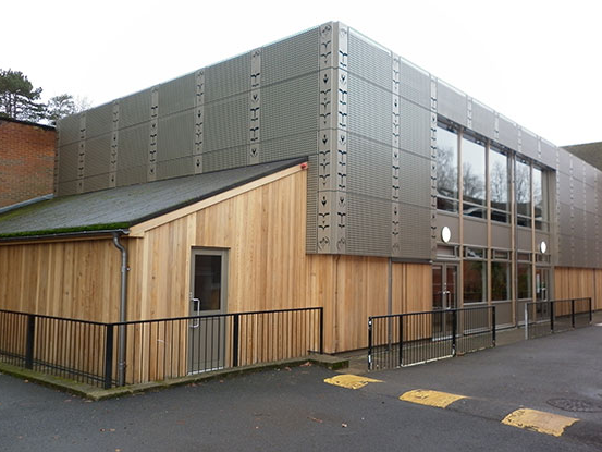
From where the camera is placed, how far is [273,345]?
1002 centimetres

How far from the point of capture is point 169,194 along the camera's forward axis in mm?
10763

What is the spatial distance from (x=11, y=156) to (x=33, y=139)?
0.90 m

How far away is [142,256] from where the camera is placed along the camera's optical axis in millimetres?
8149

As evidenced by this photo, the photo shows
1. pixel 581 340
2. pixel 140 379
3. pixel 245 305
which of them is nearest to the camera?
pixel 140 379

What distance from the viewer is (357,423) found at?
636cm

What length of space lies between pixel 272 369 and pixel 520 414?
4.13 metres

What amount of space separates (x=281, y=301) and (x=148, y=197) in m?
3.49

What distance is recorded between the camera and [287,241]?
10.7 meters

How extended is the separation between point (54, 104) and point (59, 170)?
91.6 ft

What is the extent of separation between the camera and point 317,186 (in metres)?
11.0

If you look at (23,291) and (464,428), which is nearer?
(464,428)

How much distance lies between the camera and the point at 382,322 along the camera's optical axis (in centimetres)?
1194

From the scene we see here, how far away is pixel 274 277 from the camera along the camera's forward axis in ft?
34.3

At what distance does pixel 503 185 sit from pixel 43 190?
15.4 m

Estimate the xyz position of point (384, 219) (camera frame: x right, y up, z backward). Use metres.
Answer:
(1.87, 0.15, -12.11)

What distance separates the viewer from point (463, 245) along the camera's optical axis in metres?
15.1

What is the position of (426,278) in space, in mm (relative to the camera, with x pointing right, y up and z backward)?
(3106, -1297, -13487)

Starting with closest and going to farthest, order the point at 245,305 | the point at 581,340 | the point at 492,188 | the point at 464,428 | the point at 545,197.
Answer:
the point at 464,428
the point at 245,305
the point at 581,340
the point at 492,188
the point at 545,197

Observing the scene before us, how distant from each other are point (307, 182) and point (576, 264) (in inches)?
641

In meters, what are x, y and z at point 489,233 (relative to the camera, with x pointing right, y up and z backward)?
(5.68, -0.23, -16.42)

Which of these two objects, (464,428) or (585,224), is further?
(585,224)

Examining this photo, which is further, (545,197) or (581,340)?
(545,197)
